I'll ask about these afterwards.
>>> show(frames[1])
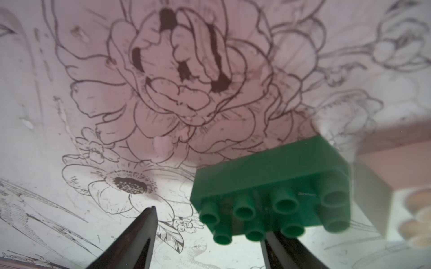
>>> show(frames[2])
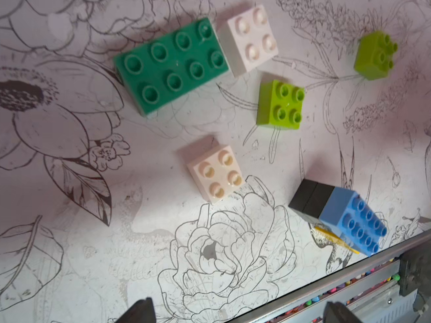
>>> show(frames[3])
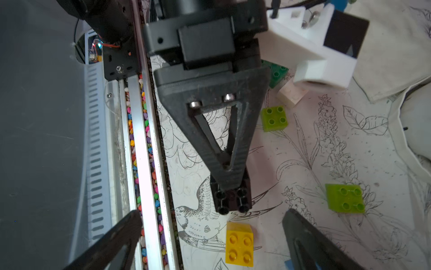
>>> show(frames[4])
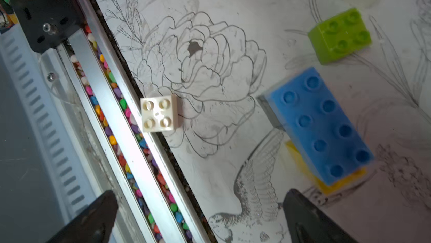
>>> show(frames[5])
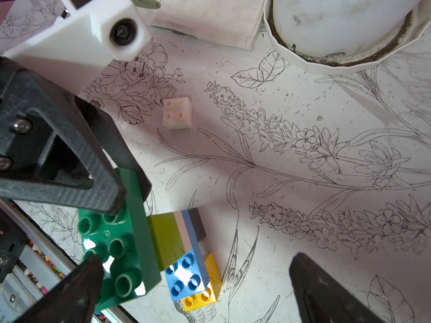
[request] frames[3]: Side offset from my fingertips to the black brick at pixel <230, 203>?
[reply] 1.5 centimeters right
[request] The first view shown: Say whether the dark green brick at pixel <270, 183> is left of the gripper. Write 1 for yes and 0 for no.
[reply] 0
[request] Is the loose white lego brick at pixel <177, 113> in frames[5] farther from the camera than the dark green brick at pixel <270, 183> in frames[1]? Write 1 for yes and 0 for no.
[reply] 1
